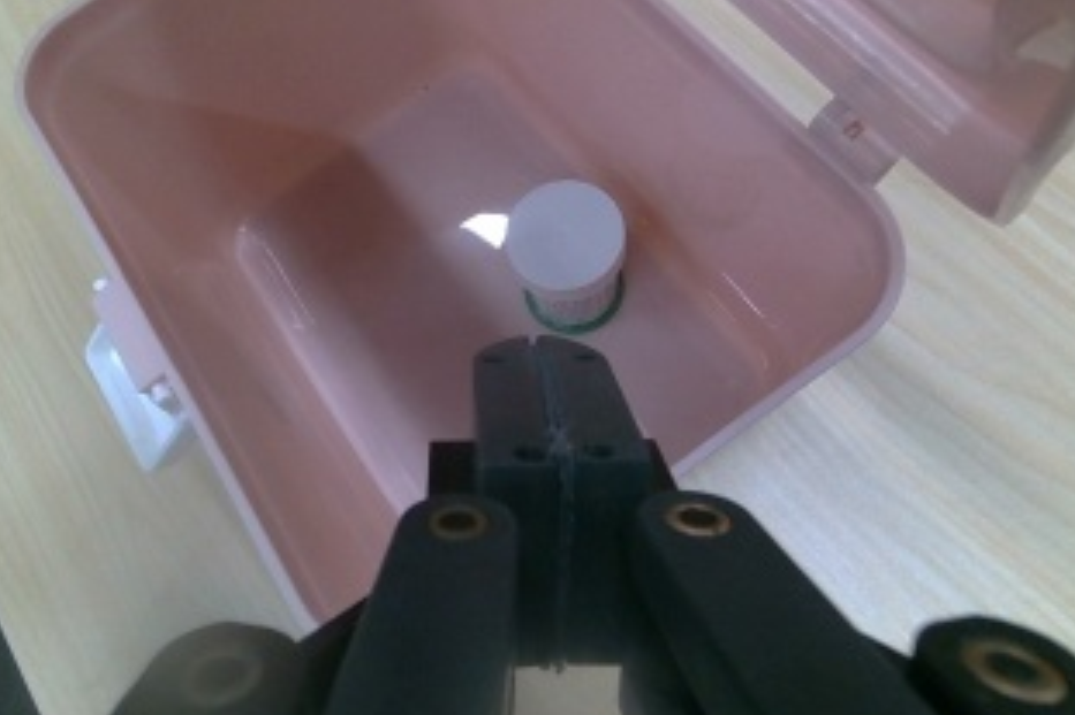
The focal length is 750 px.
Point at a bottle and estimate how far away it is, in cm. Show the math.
Position in the image: (568, 250)
Edges: (509, 257), (623, 257)
Size in the image = 623 - 509 = 114 px
Actual size ≈ 3.8 cm
Depth = focal length * actual size / size in the image = 750 * 3.8 / 114 = 25.0 cm
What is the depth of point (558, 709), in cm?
26.5
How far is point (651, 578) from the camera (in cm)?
7.0
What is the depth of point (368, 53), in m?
0.310
